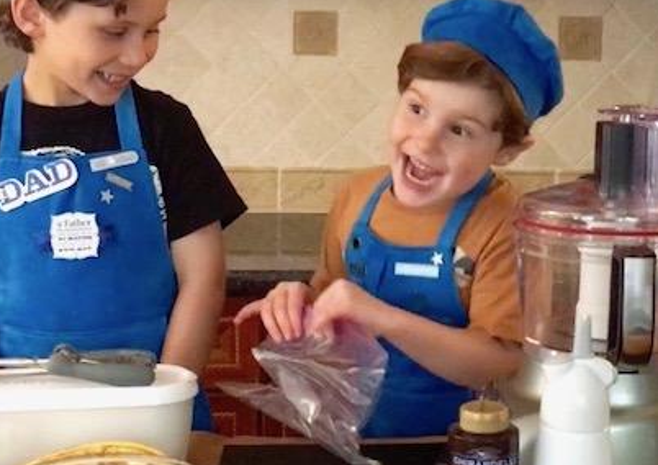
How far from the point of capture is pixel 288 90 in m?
2.62

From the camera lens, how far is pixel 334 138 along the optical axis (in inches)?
104

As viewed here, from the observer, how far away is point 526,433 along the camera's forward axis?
3.48ft

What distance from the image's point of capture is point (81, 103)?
150 cm

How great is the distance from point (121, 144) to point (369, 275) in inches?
14.0

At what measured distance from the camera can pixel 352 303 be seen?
49.1 inches

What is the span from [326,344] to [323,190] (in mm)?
1405

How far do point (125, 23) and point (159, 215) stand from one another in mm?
276

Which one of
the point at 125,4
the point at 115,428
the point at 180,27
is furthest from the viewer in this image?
the point at 180,27

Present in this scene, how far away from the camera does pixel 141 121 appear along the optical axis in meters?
1.52

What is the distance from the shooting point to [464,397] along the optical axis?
4.78ft

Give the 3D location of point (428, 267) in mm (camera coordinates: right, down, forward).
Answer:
(121, 43, 1458)

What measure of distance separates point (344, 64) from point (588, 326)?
5.51 ft

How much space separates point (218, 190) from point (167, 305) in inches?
6.4

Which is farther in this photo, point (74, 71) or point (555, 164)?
point (555, 164)

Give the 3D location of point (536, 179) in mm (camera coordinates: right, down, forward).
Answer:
(466, -121, 2688)

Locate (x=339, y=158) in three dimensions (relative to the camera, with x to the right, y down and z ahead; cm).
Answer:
(2, -17, 265)

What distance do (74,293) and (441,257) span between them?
461mm

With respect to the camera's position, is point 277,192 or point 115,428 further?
point 277,192

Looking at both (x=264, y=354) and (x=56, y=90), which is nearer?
(x=264, y=354)

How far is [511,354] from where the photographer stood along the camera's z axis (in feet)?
4.56

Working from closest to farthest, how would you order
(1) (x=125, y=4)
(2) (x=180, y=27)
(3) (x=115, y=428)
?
1. (3) (x=115, y=428)
2. (1) (x=125, y=4)
3. (2) (x=180, y=27)

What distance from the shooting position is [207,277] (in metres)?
1.55
